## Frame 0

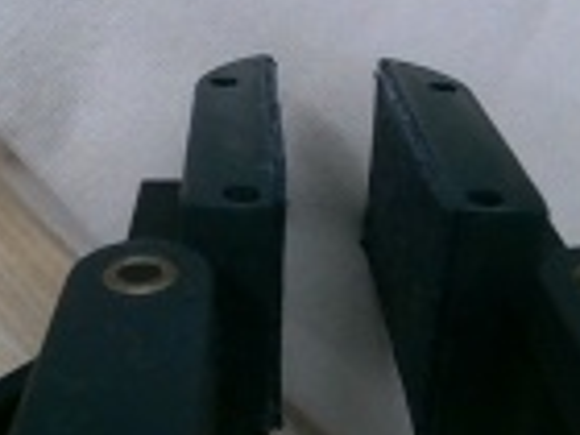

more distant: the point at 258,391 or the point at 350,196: The point at 350,196.
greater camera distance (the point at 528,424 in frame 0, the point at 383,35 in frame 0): The point at 383,35 in frame 0.
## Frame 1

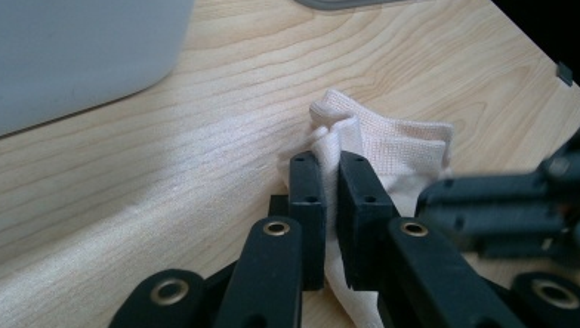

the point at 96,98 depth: 12.0 cm.
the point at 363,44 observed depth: 23.0 cm.
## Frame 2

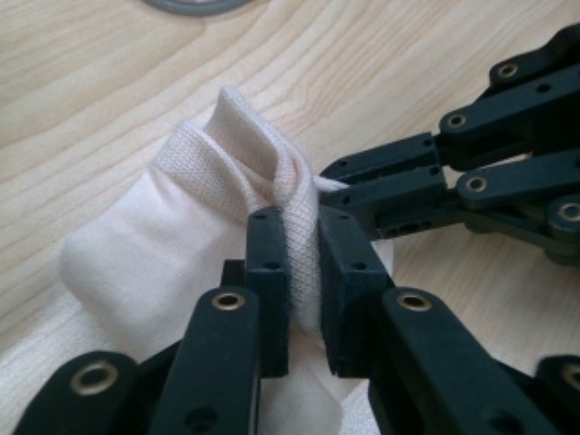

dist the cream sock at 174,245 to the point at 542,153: 11.3 cm.
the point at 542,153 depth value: 12.6 cm.
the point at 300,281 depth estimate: 9.1 cm.
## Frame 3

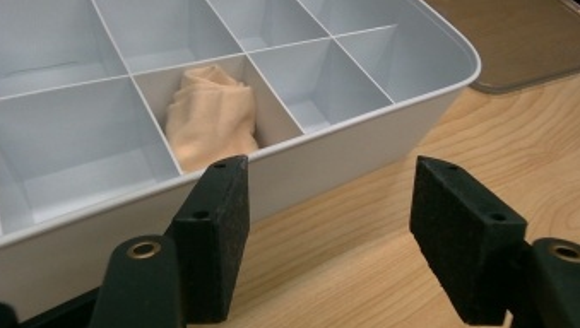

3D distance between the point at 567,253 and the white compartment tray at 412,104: 12.4 cm.
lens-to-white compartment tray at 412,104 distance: 17.9 cm.
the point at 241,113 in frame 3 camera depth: 20.0 cm.
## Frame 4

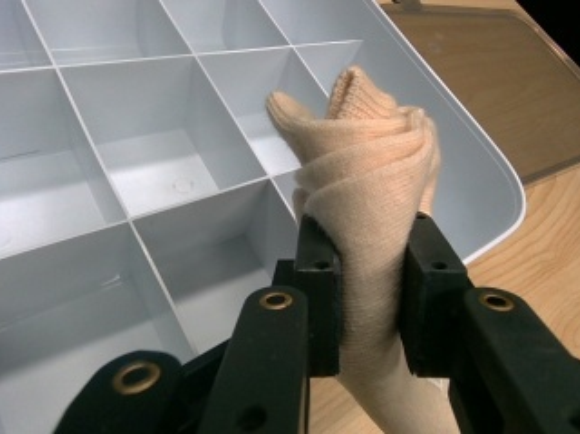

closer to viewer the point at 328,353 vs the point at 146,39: The point at 328,353.
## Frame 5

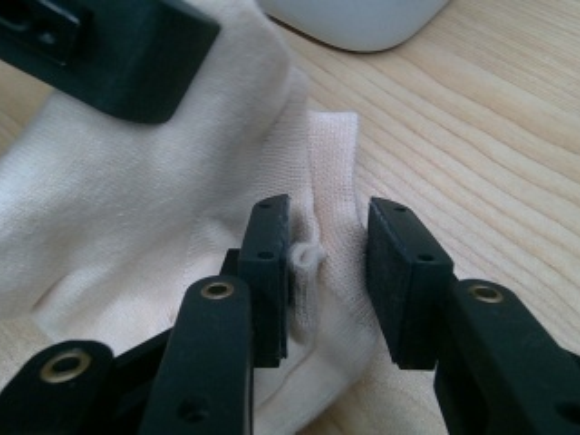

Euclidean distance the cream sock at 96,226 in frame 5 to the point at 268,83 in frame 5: 4.6 cm.
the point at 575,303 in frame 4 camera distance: 28.2 cm.
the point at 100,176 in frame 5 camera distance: 7.5 cm.
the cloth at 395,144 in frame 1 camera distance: 14.7 cm.
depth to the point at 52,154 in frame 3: 18.8 cm.
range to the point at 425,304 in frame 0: 7.6 cm.
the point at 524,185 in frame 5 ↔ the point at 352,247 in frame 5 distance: 7.4 cm.
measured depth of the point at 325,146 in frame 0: 10.2 cm.
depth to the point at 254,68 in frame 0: 9.0 cm.
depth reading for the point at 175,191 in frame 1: 12.4 cm.
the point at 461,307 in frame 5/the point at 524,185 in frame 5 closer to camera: The point at 461,307 in frame 5.
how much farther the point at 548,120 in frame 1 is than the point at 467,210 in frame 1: 21.8 cm.
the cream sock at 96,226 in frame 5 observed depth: 7.9 cm.
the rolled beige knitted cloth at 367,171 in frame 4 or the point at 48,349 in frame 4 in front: The rolled beige knitted cloth at 367,171 in frame 4.
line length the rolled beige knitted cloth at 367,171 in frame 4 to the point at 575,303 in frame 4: 29.4 cm.
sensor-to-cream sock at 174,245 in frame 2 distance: 9.3 cm.
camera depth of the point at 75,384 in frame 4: 16.6 cm.
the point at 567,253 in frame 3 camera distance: 6.4 cm.
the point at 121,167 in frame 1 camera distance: 12.0 cm.
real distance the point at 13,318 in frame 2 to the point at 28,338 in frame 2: 0.8 cm.
